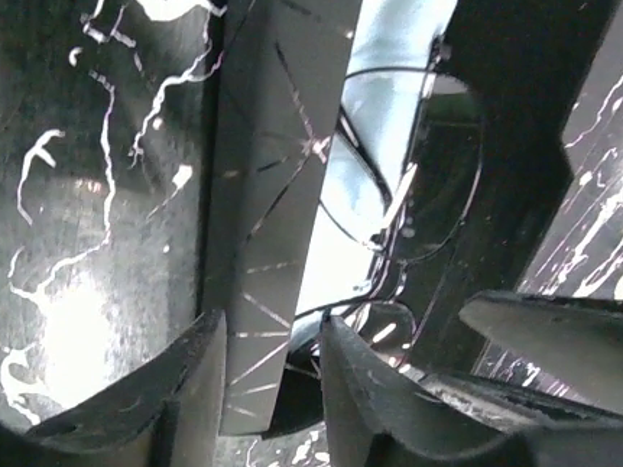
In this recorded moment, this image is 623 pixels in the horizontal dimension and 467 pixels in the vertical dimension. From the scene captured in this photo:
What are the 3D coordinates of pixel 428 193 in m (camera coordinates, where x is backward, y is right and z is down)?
(-0.202, 0.041, -0.014)

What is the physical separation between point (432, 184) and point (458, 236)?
0.93 inches

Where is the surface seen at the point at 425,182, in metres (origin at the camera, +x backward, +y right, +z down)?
(-0.199, 0.039, -0.017)

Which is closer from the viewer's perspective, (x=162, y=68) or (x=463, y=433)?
(x=463, y=433)

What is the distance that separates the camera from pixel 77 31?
12.4 cm

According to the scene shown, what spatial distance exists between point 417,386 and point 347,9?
7.6 cm

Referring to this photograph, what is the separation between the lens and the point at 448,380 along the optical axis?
6.18 inches

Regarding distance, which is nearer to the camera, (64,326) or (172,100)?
(172,100)

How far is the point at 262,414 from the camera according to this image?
198mm

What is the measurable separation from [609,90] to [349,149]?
0.400 ft

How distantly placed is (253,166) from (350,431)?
7.1 cm

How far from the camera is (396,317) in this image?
233 mm

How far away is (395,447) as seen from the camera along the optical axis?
0.064 metres

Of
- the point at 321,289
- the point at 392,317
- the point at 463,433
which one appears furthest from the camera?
the point at 392,317

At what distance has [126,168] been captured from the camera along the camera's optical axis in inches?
5.91

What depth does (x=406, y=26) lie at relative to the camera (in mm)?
160

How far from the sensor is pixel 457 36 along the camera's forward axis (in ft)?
0.560

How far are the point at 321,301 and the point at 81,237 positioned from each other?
3.53 inches

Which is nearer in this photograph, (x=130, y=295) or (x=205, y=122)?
(x=205, y=122)

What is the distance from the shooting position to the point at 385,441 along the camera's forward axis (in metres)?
0.070

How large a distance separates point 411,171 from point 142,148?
0.299 ft

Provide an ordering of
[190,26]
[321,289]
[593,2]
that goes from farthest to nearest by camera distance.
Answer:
[321,289] > [593,2] > [190,26]

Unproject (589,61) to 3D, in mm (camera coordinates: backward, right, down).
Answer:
(-164, 78, -49)
